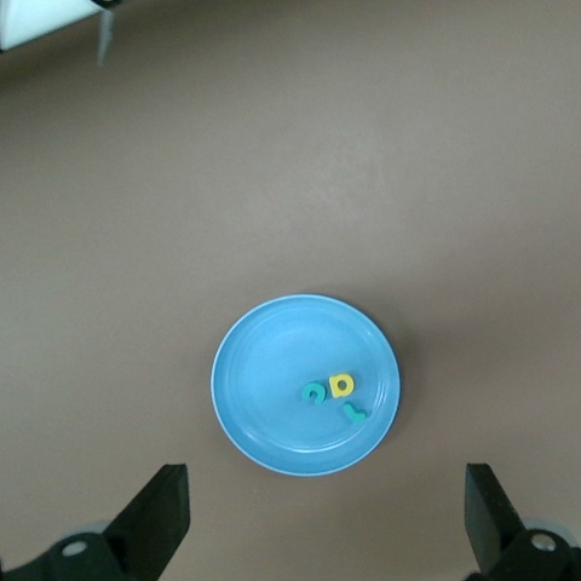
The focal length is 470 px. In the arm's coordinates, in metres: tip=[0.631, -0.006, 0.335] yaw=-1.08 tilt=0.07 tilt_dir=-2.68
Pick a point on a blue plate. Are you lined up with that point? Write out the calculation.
Blue plate: at (299, 339)
Spot straight below the gripper: (349, 306)
Error right in the image ≈ -0.054 m
Error up in the image ≈ -0.038 m
Image right, in the arm's axes = (cos(yaw), sin(yaw)) = (cos(-1.08), sin(-1.08)) = (0.471, -0.882)
Image up, in the arm's axes = (-sin(yaw), cos(yaw)) = (0.882, 0.471)
Move = error right * image right + error up * image up = -0.054 * (0.471, -0.882) + (-0.038) * (0.882, 0.471) = (-0.059, 0.030) m
Goal = tip + move = (0.631, -0.006) + (-0.059, 0.030) = (0.572, 0.024) m
Length of the move = sqrt((-0.059)^2 + 0.030^2) = 0.066 m
Lined up (within 0.02 m)? 0.066 >= 0.02, so no
